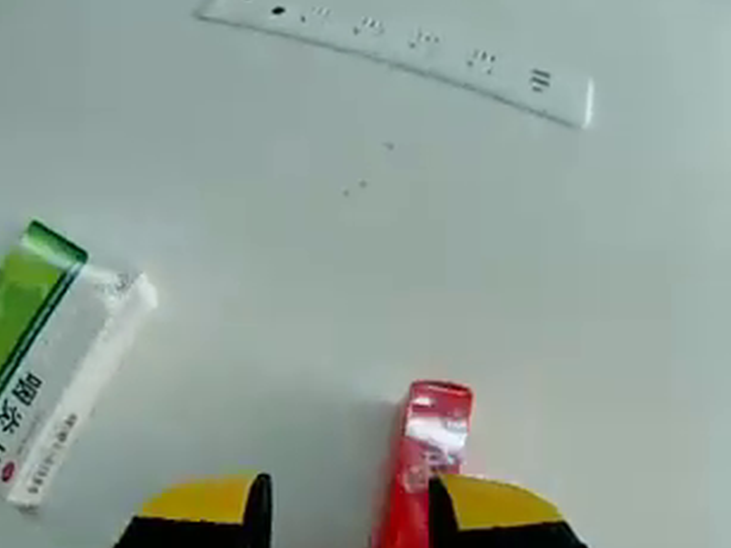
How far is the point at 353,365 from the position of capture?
224mm

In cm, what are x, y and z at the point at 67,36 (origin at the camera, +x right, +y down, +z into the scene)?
(-24.5, -19.5, 33.1)

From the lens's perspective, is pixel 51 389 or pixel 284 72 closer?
pixel 51 389

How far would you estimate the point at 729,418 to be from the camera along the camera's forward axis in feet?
0.719

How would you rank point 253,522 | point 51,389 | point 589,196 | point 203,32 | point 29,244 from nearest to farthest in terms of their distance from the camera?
point 253,522, point 51,389, point 29,244, point 589,196, point 203,32

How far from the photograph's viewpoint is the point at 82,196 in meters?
0.257

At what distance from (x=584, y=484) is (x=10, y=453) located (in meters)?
0.252

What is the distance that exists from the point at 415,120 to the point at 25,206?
0.805ft

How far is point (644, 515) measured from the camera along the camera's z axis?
196mm

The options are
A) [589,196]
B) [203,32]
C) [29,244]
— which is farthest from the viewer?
[203,32]

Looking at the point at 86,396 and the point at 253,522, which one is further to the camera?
the point at 86,396

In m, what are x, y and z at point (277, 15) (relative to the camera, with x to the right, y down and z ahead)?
(-0.066, -0.196, 0.344)

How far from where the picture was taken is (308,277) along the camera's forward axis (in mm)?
243

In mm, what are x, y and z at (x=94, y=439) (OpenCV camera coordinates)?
(-122, 76, 197)

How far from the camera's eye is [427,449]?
170mm

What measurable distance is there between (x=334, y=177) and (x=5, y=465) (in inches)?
8.62

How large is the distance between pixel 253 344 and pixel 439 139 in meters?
0.161

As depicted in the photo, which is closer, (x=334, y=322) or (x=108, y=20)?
(x=334, y=322)

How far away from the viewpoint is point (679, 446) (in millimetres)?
212

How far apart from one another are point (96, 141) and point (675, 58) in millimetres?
473

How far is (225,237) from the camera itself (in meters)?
0.250

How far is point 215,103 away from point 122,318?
15.7 centimetres

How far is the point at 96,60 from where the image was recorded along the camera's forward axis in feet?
1.032
